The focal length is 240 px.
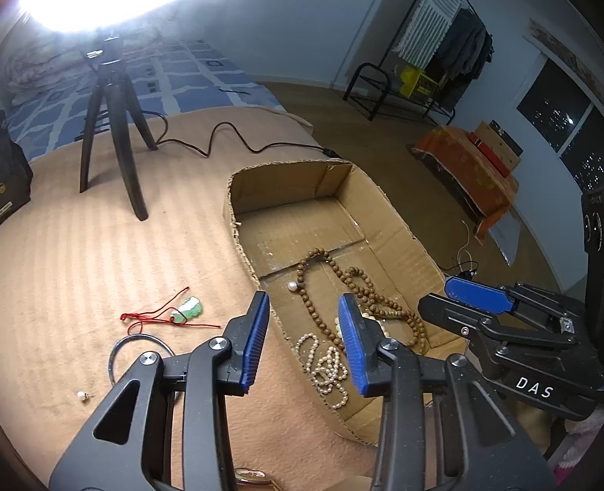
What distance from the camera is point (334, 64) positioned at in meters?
1.481

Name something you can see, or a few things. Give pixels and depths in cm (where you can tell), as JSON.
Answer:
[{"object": "open cardboard box", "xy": [393, 226], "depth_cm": 26.0}, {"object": "pearl earring", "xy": [83, 396]}, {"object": "metal bangle", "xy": [117, 350]}, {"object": "small pearl strand", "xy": [329, 365]}, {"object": "loose pearl", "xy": [292, 286], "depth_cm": 22.7}, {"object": "long brown bead necklace", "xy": [359, 288]}]

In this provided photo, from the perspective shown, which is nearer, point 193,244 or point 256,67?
point 193,244

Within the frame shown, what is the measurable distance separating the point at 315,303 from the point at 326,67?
193.9 cm

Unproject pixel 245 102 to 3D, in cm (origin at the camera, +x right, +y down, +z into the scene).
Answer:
(-12.7, -31.9, 45.1)

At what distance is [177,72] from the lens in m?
0.489

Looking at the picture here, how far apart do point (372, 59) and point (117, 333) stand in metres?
2.326

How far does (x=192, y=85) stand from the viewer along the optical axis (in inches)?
17.83

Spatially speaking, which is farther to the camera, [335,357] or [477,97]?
[477,97]

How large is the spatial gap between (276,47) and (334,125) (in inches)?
29.12

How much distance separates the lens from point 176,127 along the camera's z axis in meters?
0.319

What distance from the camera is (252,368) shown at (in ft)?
0.243

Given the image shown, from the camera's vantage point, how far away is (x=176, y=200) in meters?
0.249

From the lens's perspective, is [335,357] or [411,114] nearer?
[335,357]

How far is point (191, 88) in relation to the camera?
0.440 m

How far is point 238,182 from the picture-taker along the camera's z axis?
0.716ft

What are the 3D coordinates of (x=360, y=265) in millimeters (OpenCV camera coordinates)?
(69, 24, 272)

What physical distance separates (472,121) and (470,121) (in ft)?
0.117
